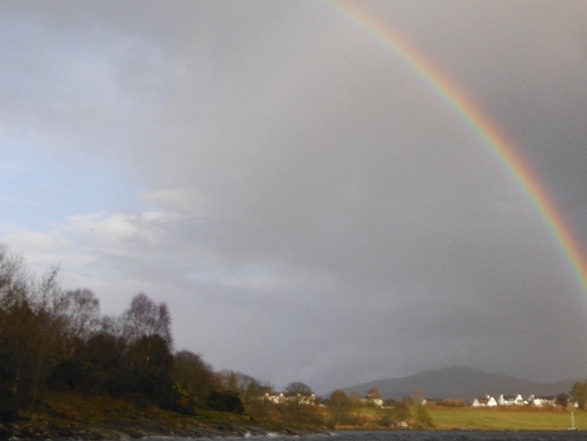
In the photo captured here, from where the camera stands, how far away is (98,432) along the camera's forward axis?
263ft

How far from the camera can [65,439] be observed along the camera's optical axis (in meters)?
75.9

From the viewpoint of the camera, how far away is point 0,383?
261ft

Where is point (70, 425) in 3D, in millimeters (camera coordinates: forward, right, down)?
(80639, -22816, 21131)

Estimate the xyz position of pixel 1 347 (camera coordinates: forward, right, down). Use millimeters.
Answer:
(82164, -30371, 13230)

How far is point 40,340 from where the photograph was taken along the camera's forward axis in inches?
3205

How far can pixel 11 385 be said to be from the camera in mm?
80255

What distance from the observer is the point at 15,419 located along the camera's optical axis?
72.7 metres

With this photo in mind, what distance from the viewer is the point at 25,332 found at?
263ft

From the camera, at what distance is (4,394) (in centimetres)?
7653

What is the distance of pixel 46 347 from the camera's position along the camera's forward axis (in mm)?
81958
